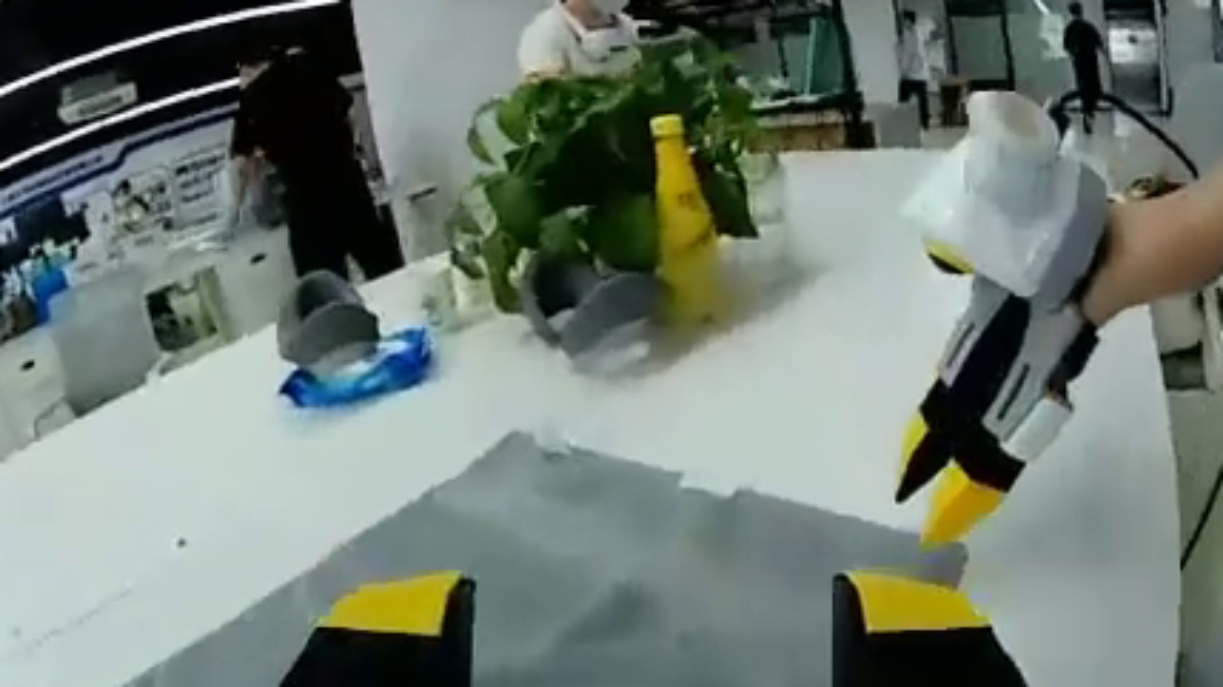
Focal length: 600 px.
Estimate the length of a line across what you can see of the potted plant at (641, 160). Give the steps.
True size: about 37.5 cm
Edges: (451, 219), (756, 126)
Apparent size = sqrt((756 - 451)^2 + (219 - 126)^2) = 319 px
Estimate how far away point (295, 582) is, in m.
0.302
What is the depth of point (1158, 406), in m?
0.329
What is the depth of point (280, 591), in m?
0.295
